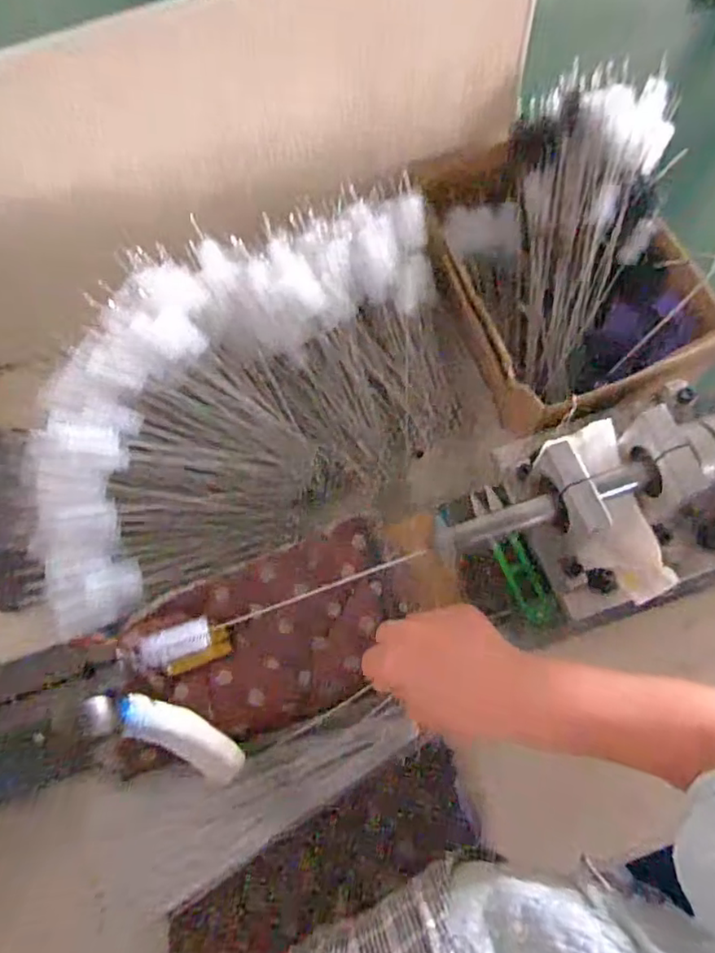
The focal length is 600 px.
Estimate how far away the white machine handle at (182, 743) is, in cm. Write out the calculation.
Endpoints: (117, 704), (244, 766)
Real size: about 9.4 cm
Size in pixels = sqrt((244 - 117)^2 + (766 - 704)^2) = 141 px
Distance = focal length * real size / size in pixels = 600 * 9.4 / 141 = 40.0 cm
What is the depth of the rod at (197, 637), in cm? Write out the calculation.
Endpoints: (129, 652), (426, 552)
Real size: about 20.3 cm
Size in pixels = sqrt((426 - 129)^2 + (652 - 552)^2) = 313 px
Distance = focal length * real size / size in pixels = 600 * 20.3 / 313 = 38.9 cm
